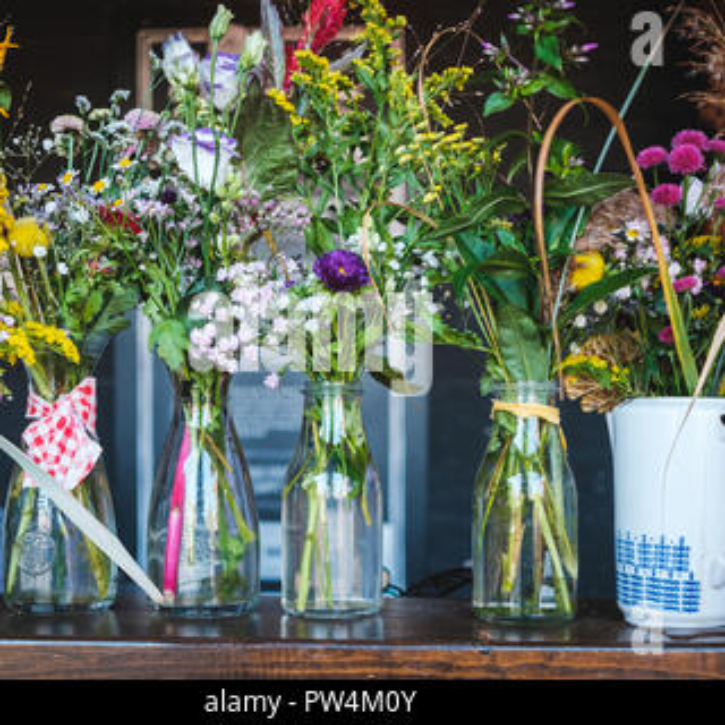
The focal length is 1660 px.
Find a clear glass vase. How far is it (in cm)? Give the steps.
Position in the image: (202, 506)
Edge pixels: (198, 372), (207, 615)
Apparent size = sqrt((207 - 198)^2 + (615 - 372)^2) = 243 px
Real size: about 18.9 cm
Distance = focal length * real size / apparent size = 1660 * 18.9 / 243 = 129.1 cm
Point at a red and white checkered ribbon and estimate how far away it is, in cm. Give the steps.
Position in the image: (64, 436)
Edge pixels: (55, 479), (80, 384)
Apparent size = sqrt((80 - 55)^2 + (479 - 384)^2) = 98 px
Real size: about 7.7 cm
Distance = focal length * real size / apparent size = 1660 * 7.7 / 98 = 130.4 cm
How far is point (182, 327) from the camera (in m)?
1.27
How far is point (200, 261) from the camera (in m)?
1.30
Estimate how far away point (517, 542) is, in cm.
124.8
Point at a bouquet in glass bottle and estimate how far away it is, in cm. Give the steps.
Position in the image: (200, 302)
Edge pixels: (205, 615), (218, 12)
Apparent size = sqrt((218 - 205)^2 + (615 - 12)^2) = 603 px
Real size: about 46.9 cm
Distance = focal length * real size / apparent size = 1660 * 46.9 / 603 = 129.1 cm
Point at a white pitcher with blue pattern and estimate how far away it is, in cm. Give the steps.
Position in the image: (680, 510)
Edge pixels: (678, 628), (683, 399)
Apparent size = sqrt((683 - 678)^2 + (628 - 399)^2) = 229 px
Real size: about 16.7 cm
Distance = focal length * real size / apparent size = 1660 * 16.7 / 229 = 121.1 cm
